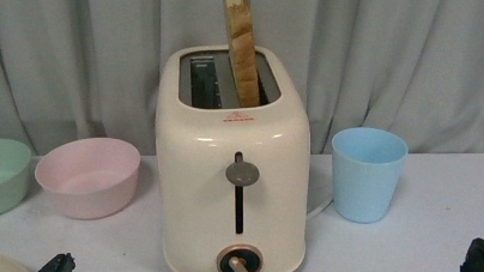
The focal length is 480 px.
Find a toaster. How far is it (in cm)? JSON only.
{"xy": [231, 162], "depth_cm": 36.1}
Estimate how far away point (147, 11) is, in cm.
52.2
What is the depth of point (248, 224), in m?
0.385
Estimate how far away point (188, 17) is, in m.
0.525
